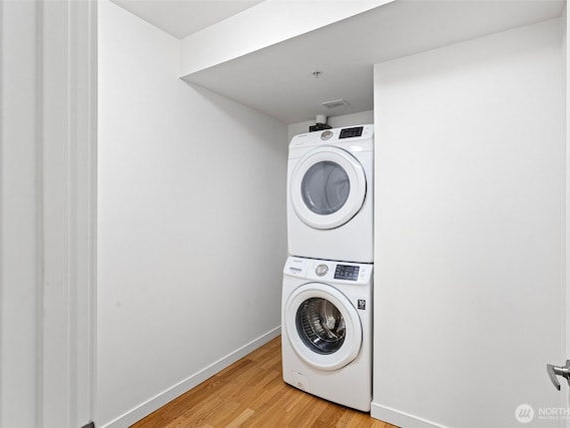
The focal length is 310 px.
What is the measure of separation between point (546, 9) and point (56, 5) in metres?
1.95

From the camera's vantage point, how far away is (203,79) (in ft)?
7.33

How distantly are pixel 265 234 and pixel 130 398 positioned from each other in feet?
5.65

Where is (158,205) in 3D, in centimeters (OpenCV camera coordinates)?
(-84, -5, 205)

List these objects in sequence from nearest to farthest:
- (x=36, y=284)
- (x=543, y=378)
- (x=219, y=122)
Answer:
(x=36, y=284) < (x=543, y=378) < (x=219, y=122)

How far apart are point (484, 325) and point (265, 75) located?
6.69 feet

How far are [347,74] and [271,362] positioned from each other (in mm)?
2373

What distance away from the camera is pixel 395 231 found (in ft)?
6.21

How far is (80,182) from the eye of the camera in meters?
0.40

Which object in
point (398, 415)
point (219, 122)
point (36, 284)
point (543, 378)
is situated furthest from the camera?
point (219, 122)

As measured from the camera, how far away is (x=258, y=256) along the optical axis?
9.89 feet

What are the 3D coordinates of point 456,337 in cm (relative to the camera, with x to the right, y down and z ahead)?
(96, 69, 171)

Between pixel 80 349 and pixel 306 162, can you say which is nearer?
pixel 80 349

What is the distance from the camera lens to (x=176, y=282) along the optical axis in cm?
218

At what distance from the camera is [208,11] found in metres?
1.86

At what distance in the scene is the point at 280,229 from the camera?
133 inches

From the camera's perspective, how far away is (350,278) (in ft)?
6.57

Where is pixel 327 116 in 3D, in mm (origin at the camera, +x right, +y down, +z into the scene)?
(436, -1006, 3174)

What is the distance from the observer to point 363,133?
2062mm

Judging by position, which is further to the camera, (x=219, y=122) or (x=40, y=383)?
(x=219, y=122)

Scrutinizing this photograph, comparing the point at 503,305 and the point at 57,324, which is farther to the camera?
the point at 503,305

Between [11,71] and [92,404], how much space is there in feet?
1.43

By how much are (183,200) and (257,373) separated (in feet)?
4.89
